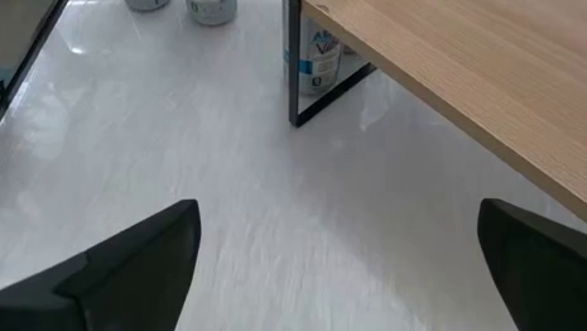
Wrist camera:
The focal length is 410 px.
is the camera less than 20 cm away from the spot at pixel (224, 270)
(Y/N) N
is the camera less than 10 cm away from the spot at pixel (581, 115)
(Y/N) N
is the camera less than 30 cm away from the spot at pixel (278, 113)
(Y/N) N
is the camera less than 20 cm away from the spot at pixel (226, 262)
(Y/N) N
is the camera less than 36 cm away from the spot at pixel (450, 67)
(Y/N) Y
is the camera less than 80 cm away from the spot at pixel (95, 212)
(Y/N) Y
